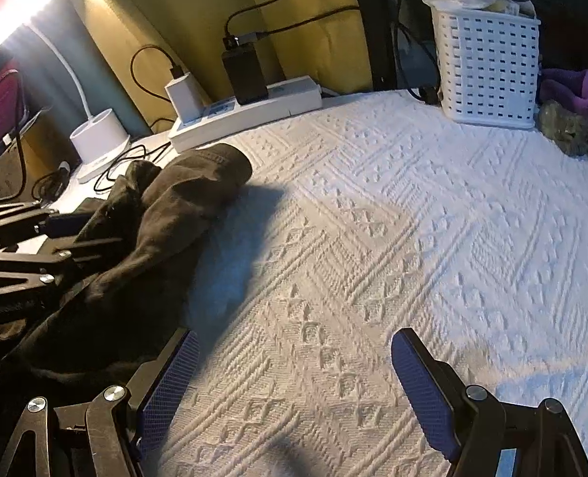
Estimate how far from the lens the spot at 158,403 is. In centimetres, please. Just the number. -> 7.0
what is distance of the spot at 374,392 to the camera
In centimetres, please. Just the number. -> 11.4
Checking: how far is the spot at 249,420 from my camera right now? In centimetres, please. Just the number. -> 11.8
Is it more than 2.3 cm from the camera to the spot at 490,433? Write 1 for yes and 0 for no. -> 1
